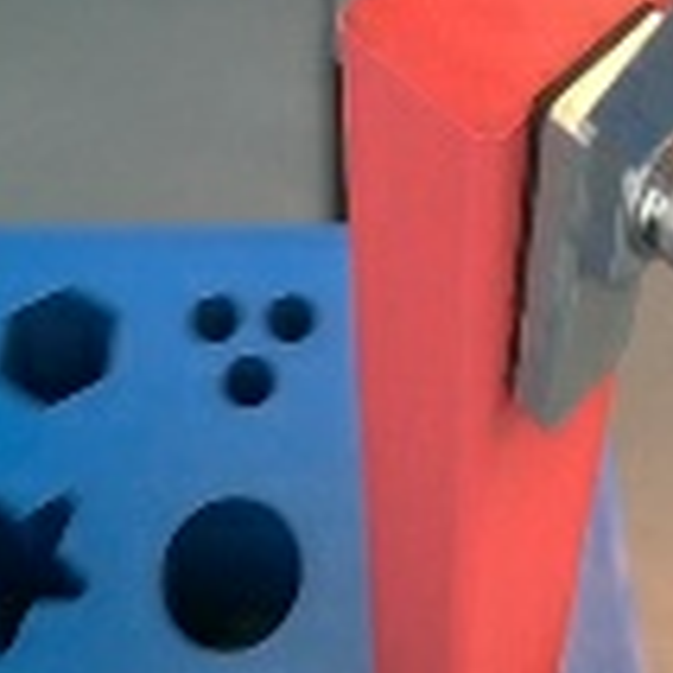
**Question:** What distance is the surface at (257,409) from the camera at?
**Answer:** roughly 33.5cm

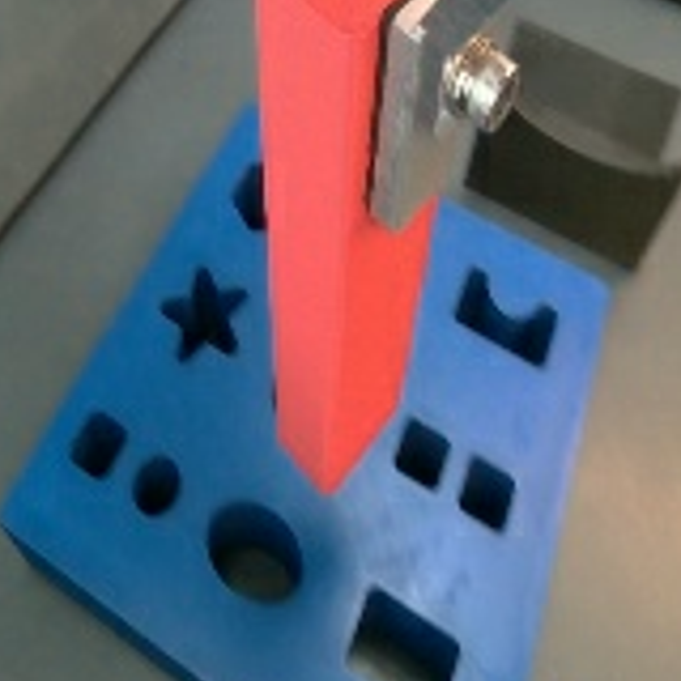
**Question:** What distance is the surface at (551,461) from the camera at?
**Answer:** roughly 32.6cm

